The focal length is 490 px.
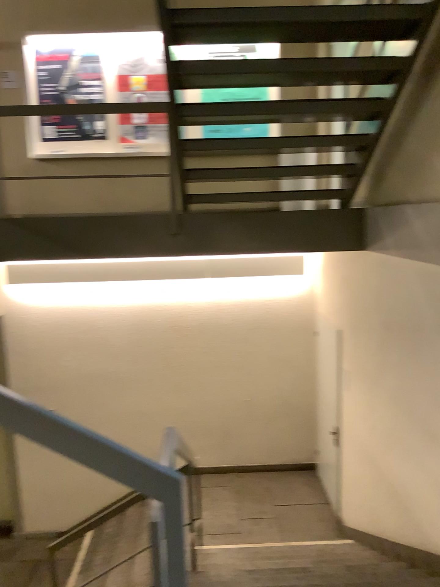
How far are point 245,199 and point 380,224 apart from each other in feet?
3.64

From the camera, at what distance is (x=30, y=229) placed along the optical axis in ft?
13.4

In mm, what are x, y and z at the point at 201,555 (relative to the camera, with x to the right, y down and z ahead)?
(-134, 2066, 3762)

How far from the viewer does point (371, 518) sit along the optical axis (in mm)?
3539

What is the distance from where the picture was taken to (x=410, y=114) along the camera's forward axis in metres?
3.36

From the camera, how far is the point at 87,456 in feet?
4.02

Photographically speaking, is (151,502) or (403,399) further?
(403,399)

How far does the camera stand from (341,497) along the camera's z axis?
4199mm

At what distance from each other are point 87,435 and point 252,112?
8.14 feet

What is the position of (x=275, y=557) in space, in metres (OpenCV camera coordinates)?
(0.41, 1.97, 3.56)

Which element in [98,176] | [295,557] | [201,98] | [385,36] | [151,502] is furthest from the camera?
[98,176]

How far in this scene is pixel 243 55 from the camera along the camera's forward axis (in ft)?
9.32

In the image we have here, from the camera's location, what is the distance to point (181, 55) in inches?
110

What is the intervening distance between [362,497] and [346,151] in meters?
2.55

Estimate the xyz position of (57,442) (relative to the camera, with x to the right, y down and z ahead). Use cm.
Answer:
(-40, 38, 121)

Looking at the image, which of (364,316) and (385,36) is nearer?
(385,36)

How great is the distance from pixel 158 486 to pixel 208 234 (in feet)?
9.91

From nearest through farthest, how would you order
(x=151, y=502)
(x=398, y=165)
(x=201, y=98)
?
1. (x=151, y=502)
2. (x=201, y=98)
3. (x=398, y=165)

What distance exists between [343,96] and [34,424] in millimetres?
2953

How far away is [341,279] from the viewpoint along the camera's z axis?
13.4 feet

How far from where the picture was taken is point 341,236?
4.10 m

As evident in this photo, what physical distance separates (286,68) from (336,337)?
2.44 m

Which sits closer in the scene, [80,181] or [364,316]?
[364,316]
